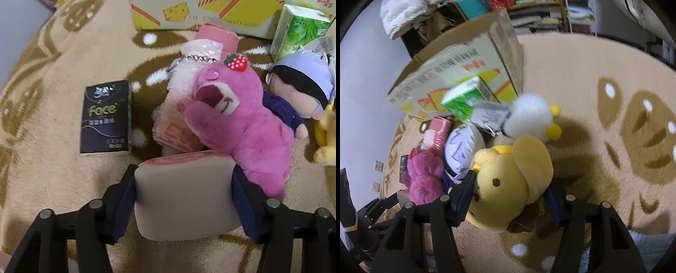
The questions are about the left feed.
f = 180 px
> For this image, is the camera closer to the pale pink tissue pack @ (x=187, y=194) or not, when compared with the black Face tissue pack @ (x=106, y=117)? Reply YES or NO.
YES
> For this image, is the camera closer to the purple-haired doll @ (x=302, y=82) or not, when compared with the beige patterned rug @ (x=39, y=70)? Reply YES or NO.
YES
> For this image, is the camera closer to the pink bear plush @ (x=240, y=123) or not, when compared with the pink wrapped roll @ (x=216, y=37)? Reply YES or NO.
YES
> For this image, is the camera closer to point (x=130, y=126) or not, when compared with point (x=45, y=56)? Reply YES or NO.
YES
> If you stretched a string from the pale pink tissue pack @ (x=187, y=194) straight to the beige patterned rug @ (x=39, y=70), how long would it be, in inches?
about 10.8 inches
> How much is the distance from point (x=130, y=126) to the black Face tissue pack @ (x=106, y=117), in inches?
about 0.9 inches
